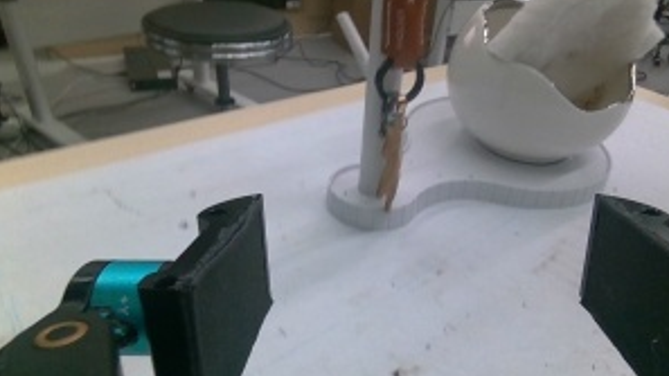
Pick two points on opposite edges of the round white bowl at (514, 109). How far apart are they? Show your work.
Real span ≈ 12.1 cm
Opposite edges: (458, 42), (606, 136)
Span in pixels = √((606 - 458)² + (136 - 42)²) = 175 px
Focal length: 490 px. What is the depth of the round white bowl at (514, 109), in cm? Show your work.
Depth = focal length · real span / span in pixels = 490 · 12.1 / 175 = 33.9 cm
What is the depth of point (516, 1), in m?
0.349
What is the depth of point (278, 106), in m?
0.460
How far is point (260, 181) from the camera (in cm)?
33.2
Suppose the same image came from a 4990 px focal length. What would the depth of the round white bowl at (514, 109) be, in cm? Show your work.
Depth = focal length · real span / span in pixels = 4990 · 12.1 / 175 = 345.0 cm
